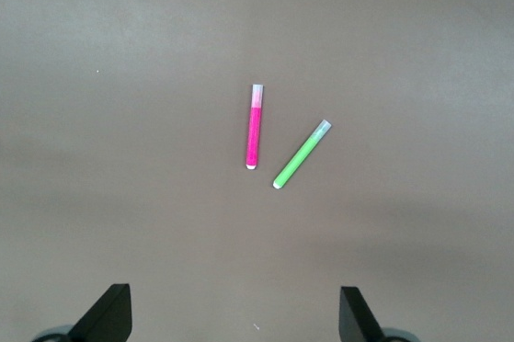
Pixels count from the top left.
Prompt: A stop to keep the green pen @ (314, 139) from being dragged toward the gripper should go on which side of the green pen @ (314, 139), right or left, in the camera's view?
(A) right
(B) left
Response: B

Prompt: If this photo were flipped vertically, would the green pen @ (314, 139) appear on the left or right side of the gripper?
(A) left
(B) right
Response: B

